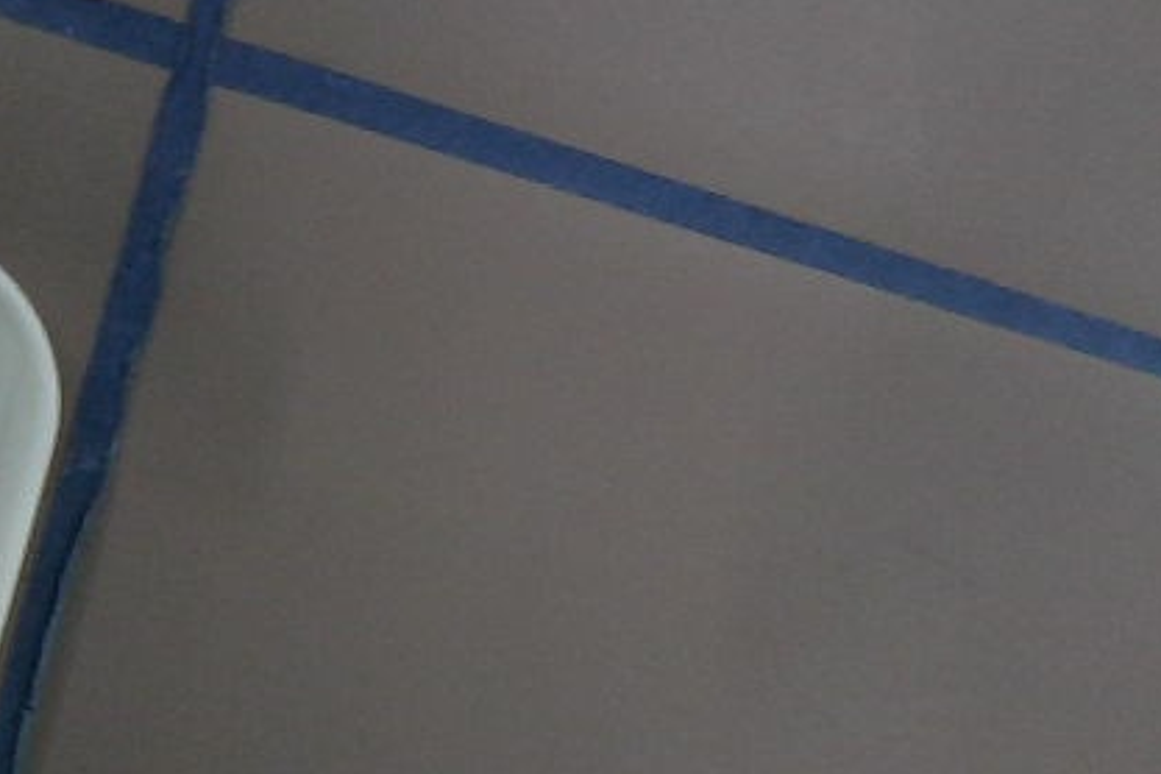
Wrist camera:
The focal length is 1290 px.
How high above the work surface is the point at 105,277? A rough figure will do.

about 0.00 m

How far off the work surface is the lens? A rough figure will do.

about 0.27 m

